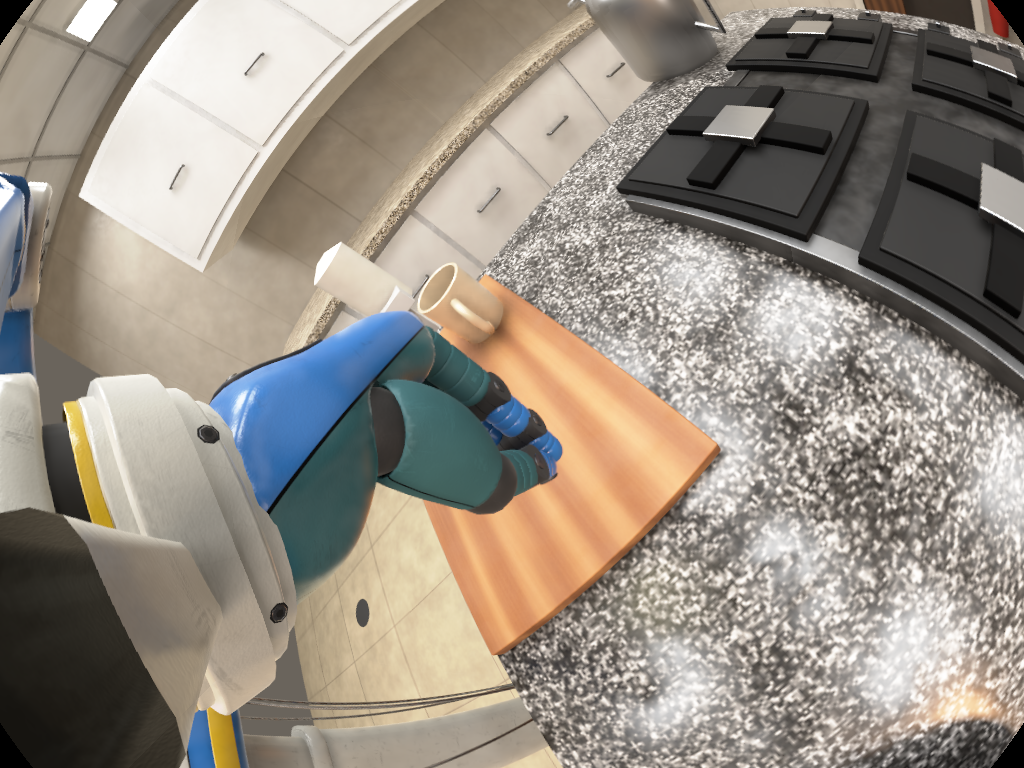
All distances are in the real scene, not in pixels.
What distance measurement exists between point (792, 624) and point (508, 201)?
2.023 metres

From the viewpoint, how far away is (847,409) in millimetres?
187

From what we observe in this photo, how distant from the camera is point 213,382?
2.212 metres

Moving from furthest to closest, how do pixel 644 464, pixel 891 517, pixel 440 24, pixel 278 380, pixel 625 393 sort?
pixel 440 24 > pixel 625 393 > pixel 644 464 > pixel 891 517 > pixel 278 380

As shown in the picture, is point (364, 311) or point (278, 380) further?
point (364, 311)

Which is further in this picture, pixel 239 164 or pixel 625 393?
pixel 239 164

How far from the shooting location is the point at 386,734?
0.405 metres

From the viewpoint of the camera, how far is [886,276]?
16.9 centimetres

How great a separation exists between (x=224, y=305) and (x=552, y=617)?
2.801 metres

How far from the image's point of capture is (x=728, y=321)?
0.931 ft

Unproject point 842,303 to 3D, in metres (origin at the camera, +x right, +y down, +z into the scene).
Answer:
(0.268, -0.065, 0.211)

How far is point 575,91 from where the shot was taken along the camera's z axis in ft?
5.249

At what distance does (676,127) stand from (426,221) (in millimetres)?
1563

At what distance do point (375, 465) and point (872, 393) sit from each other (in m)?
0.305

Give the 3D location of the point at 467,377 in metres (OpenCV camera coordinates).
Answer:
(-0.018, -0.003, 0.145)

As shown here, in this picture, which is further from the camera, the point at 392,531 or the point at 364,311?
the point at 392,531

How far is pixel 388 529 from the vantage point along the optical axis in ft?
6.903

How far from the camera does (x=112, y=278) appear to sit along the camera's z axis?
1.428 metres

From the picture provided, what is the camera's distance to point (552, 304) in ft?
1.487

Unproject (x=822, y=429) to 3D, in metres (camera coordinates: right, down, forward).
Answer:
(0.221, 0.032, 0.197)

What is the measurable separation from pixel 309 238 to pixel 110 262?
1.622 m

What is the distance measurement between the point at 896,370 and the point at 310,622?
11.787 ft

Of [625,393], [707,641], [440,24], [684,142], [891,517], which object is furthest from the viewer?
[440,24]
